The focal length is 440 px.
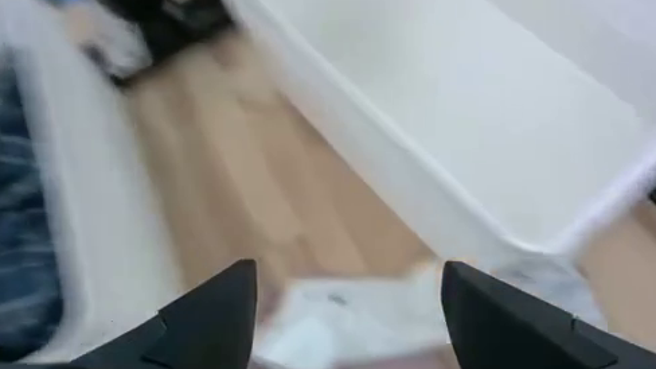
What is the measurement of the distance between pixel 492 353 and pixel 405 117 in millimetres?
398

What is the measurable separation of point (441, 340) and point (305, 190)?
20.2 centimetres

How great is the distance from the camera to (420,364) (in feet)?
1.226

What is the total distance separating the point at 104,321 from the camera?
0.246 metres

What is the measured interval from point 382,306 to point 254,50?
34.7cm

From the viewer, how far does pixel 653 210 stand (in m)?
0.425

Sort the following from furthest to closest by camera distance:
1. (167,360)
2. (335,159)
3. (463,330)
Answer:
1. (335,159)
2. (463,330)
3. (167,360)

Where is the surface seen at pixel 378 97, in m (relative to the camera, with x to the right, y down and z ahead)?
(0.053, -0.092, 0.473)

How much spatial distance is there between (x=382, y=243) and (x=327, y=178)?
93 millimetres

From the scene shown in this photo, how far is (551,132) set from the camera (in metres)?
0.425

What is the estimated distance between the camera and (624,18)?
0.364 metres

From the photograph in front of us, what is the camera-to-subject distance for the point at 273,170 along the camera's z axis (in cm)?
48.8

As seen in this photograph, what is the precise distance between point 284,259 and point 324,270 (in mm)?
44

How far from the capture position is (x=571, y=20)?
0.408 m

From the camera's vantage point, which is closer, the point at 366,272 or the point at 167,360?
the point at 167,360

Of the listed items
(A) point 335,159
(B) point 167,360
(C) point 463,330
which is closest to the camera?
(B) point 167,360

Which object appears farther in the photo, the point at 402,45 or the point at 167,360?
the point at 402,45

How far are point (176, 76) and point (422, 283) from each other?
1.279ft

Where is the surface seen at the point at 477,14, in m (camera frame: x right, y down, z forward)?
(0.162, -0.184, 0.484)

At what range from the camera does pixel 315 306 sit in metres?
0.390

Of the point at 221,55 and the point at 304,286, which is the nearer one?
the point at 304,286

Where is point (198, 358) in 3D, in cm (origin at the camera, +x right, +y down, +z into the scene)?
(-2.0, 2.7, 6.4)

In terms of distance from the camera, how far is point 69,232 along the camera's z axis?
24.5 centimetres
